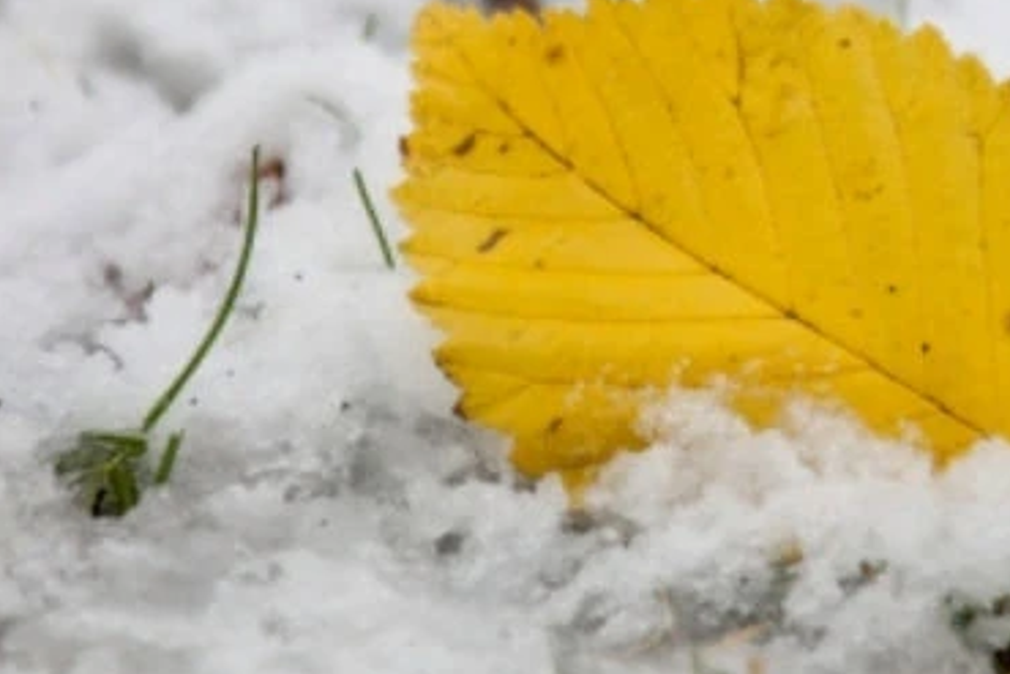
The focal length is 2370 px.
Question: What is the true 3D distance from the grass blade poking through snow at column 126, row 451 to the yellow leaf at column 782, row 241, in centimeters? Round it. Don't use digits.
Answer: six centimetres

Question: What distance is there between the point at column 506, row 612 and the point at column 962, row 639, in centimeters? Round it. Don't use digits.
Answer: four centimetres

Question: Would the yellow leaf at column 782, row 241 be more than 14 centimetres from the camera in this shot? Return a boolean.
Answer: true

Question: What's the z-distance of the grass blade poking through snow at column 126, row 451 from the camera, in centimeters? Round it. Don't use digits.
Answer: nineteen centimetres

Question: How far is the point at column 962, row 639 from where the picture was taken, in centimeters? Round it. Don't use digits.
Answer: eighteen centimetres

